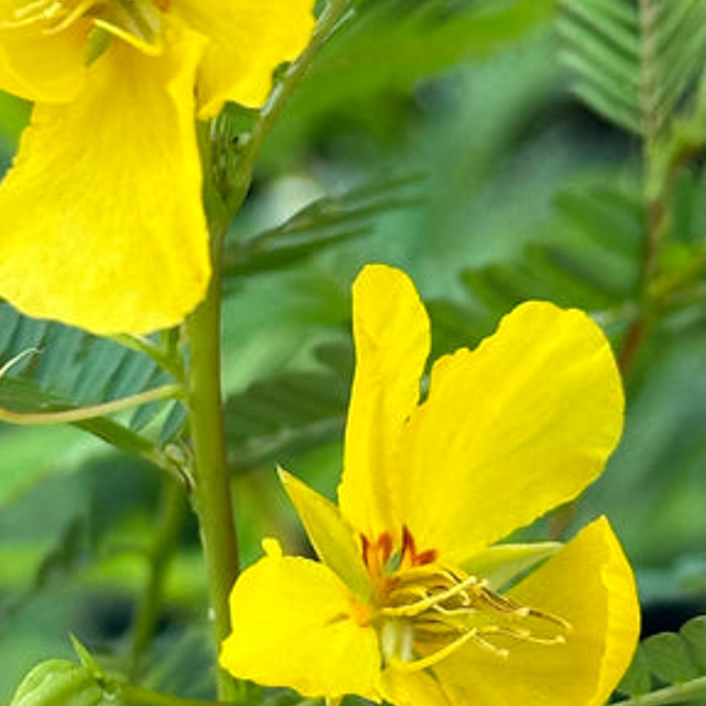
Query: Estimate the camera's range to the flower center at pixel x=442, y=606. Give it in millimetres. Digits only.
Result: 172
Query: depth from camera for the spot at pixel x=533, y=672
Give it in millimetres. Digits only.
Result: 165
Query: Tell me how far into the scene the spot at pixel x=567, y=332 sits, measured from the camera. Give it in millimetres. Digits only.
Result: 164
Query: From this vantage point, how far off is the green stem at pixel x=219, y=562 in millimetres? Digits only.
Result: 167
Query: the spot at pixel x=89, y=192 further than 400 mm from cam
True or false?
Result: False.
Query: What's the z-distance of the spot at pixel x=574, y=462 from the camera in millimetres? Digits only.
Result: 167
